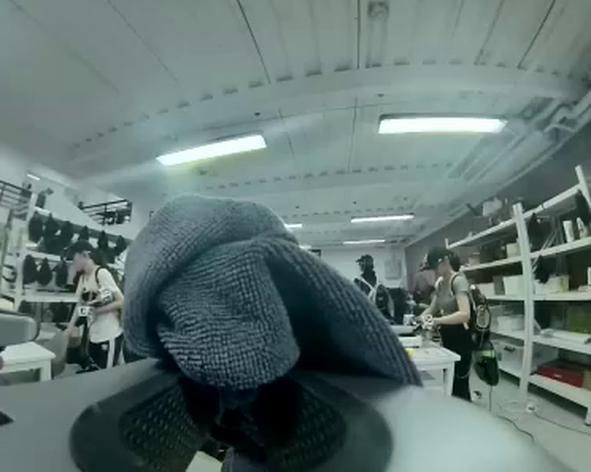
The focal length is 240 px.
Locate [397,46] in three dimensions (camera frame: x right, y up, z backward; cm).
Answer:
(84.0, 139.2, -153.8)

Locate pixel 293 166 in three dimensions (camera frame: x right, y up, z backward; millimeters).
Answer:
(-15, 1002, -3420)

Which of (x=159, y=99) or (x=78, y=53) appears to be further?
(x=159, y=99)

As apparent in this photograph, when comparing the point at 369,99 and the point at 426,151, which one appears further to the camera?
the point at 426,151

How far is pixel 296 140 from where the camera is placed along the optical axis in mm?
2779

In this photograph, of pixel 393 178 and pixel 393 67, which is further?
pixel 393 178

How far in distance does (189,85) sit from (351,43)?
4.432 ft

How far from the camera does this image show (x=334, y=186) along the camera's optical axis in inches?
146.91

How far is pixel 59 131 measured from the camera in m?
1.813

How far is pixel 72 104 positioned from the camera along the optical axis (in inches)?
60.04

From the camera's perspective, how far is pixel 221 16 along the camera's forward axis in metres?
1.176

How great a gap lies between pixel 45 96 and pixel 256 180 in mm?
3057

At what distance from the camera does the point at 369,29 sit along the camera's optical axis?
1.391 m

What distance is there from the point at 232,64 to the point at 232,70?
0.225 feet

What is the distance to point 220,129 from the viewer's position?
2.413m

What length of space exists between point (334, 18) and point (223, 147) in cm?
140.3

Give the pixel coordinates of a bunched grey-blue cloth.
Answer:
(208, 293)

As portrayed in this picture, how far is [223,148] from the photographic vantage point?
2.121 metres
